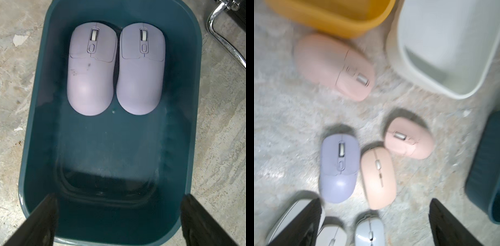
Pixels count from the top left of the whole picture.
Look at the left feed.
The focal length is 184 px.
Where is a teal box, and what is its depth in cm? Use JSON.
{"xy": [195, 109], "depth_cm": 19.1}
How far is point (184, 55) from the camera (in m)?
0.22
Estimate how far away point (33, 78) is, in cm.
25.0
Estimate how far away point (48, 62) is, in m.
0.20
